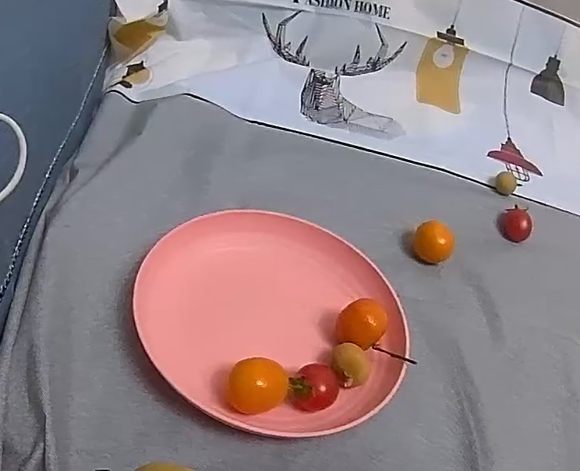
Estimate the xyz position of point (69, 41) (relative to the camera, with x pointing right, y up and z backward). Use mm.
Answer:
(-186, 181, -474)

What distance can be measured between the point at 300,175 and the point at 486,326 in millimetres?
226

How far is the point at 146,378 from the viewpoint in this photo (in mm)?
358

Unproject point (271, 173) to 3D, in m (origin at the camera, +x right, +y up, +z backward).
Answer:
(-0.017, 0.060, -0.560)

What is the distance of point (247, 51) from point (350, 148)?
197 millimetres

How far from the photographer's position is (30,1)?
445mm

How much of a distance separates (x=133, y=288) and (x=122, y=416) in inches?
3.97

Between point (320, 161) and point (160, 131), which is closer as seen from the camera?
point (160, 131)

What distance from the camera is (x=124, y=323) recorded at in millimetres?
381

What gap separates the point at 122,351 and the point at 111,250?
0.289 feet

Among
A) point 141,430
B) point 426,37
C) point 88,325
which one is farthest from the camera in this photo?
point 426,37

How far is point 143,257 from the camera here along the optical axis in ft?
1.400

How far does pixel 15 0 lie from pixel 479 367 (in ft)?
1.615

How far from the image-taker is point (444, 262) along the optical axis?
53.3 centimetres

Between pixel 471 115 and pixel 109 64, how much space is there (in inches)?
18.00

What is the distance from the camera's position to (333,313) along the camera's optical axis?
0.439 meters

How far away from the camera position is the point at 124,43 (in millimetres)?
649

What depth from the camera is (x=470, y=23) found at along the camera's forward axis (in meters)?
0.713

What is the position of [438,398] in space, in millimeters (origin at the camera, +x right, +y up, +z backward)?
(114, -116, -412)

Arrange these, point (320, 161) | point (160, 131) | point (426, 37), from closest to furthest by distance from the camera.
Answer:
1. point (160, 131)
2. point (320, 161)
3. point (426, 37)

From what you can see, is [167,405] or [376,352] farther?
[376,352]

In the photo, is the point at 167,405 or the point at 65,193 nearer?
the point at 167,405

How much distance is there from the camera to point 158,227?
45.6 cm
